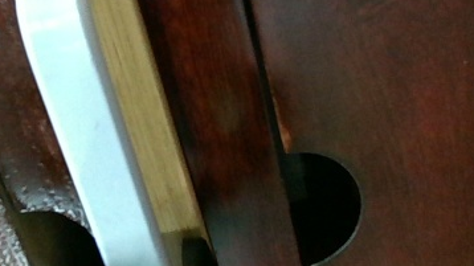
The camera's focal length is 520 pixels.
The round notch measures 0.8 inches across.
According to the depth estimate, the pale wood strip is 5.4 inches from the camera.
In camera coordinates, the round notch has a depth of 6.2 inches.
